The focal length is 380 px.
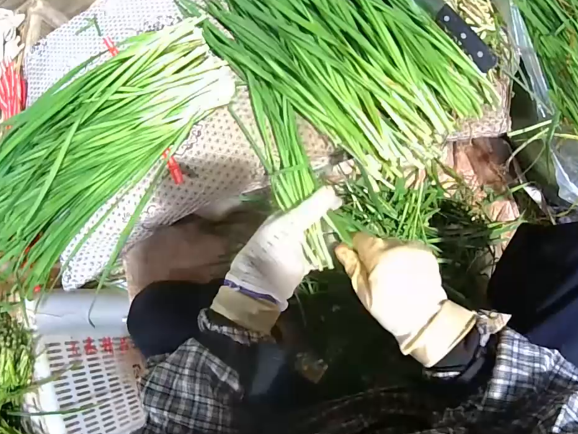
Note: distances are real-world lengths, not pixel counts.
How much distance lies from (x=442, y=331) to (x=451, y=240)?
374 mm

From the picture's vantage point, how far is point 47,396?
44.2 centimetres

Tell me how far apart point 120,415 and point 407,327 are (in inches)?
21.30

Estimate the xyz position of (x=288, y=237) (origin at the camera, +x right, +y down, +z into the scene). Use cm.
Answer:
(-0.1, 2.1, 38.3)

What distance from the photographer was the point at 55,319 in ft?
1.730

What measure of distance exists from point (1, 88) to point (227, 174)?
479 millimetres

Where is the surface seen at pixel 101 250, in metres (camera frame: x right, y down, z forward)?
(-0.252, 0.041, 0.469)

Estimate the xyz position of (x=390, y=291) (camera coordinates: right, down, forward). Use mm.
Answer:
(92, 66, 331)

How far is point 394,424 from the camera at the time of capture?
0.339 meters

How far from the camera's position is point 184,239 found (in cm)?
79.9

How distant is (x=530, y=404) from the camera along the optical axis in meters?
0.247

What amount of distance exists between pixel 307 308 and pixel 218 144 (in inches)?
12.43

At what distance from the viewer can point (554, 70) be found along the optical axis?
0.442m

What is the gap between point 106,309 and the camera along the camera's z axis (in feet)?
2.286

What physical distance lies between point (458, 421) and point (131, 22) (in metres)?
0.695

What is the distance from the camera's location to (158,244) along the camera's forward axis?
76.8 centimetres

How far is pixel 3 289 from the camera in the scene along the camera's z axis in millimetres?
446
